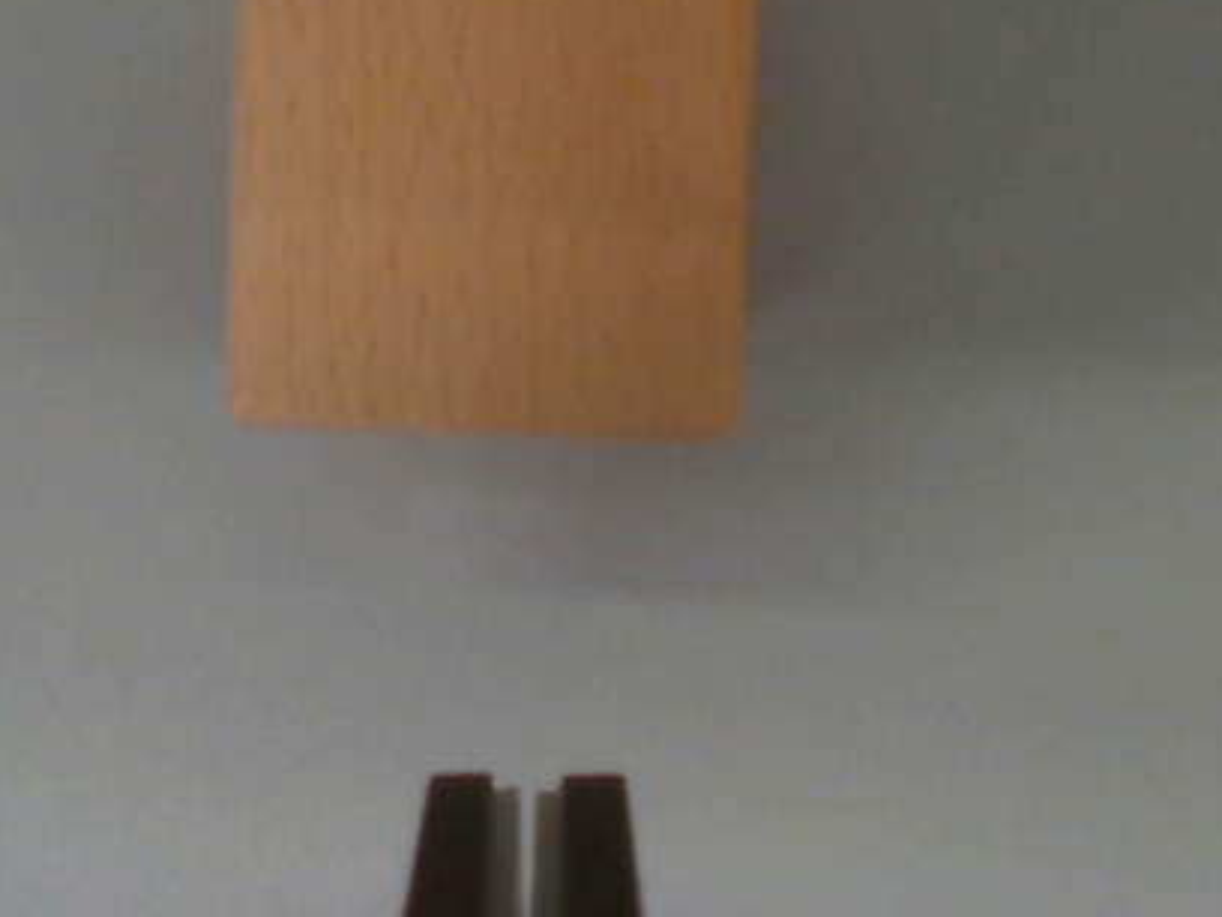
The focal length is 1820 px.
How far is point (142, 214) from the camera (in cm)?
19.4
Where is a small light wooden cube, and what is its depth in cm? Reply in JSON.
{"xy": [498, 115], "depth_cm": 15.5}
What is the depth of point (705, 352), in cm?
15.7
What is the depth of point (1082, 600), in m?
0.204
